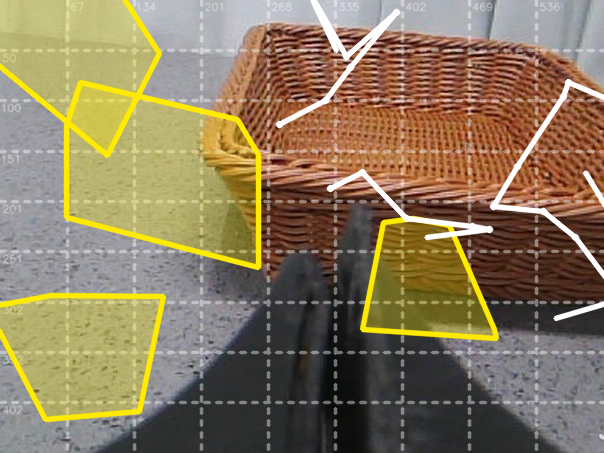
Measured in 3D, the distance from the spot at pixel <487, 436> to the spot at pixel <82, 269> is 0.30 m.
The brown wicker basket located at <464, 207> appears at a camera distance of 0.30 m.
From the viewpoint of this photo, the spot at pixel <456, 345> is 0.32 m away.
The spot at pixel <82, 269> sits 0.35 m from the camera.
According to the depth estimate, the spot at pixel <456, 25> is 0.76 m from the camera.
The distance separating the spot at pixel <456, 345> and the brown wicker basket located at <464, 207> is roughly 0.06 m.
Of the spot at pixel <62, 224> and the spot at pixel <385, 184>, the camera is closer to the spot at pixel <385, 184>.
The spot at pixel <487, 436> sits 0.07 m from the camera.
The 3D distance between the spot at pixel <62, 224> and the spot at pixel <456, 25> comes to 0.50 m.
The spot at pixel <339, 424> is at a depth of 0.09 m.
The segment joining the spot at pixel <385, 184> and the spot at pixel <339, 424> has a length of 0.21 m.
